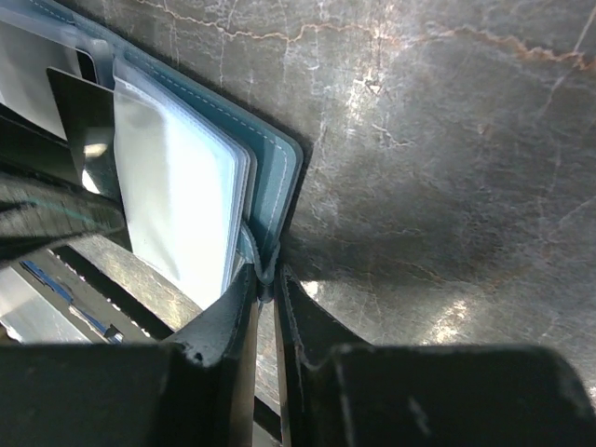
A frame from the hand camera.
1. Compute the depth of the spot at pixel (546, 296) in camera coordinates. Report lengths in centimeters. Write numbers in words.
Ten centimetres
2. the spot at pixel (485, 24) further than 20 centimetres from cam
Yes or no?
No
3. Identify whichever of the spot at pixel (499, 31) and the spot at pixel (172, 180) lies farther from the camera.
The spot at pixel (172, 180)
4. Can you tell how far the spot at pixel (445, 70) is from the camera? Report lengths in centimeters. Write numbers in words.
Eight centimetres
